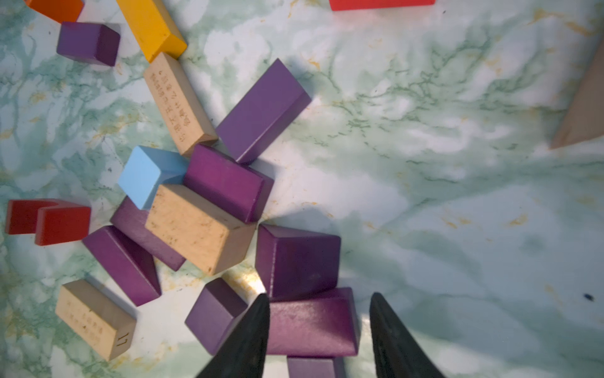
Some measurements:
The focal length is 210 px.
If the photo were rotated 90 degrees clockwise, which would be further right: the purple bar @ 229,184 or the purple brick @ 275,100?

the purple brick

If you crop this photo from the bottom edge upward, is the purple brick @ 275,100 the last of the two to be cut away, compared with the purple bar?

yes

